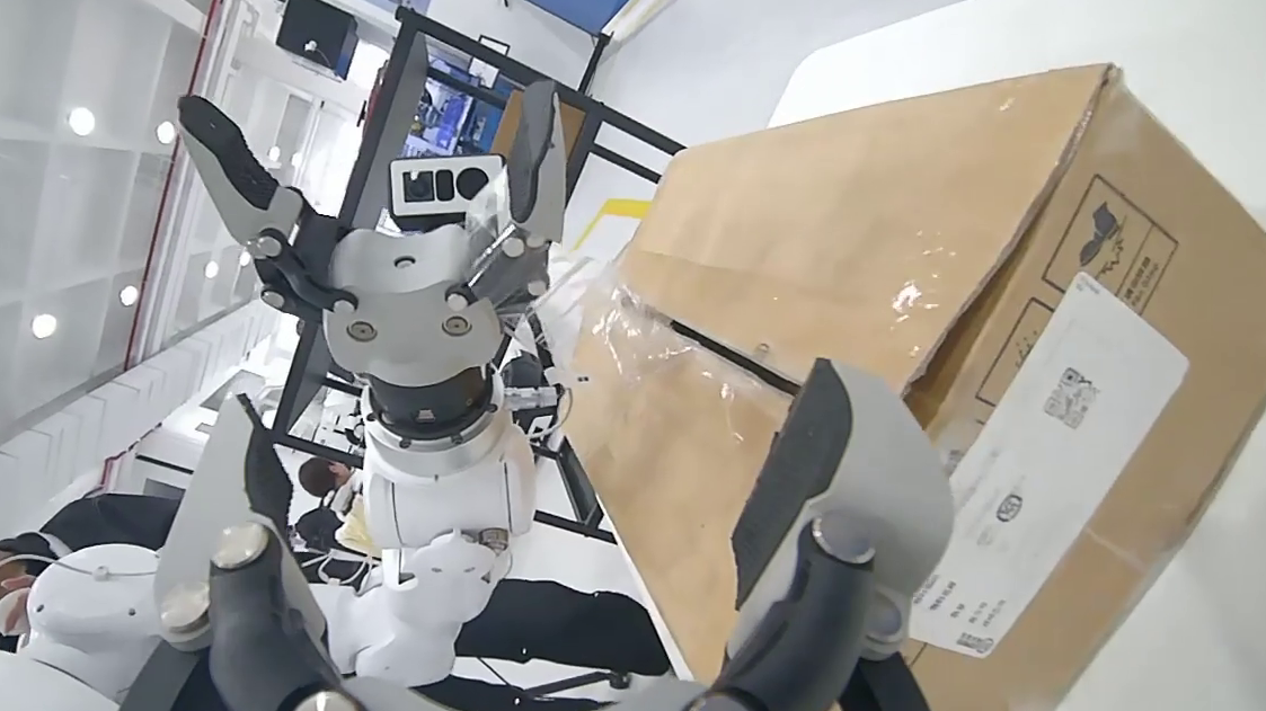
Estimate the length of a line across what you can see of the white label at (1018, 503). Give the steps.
True span ≈ 13.3 cm
Endpoints: (931, 643), (1137, 315)
Apparent span = sqrt((1137 - 931)^2 + (643 - 315)^2) = 387 px
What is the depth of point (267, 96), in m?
5.50
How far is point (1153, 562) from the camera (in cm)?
20.5
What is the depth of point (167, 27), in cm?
458.7
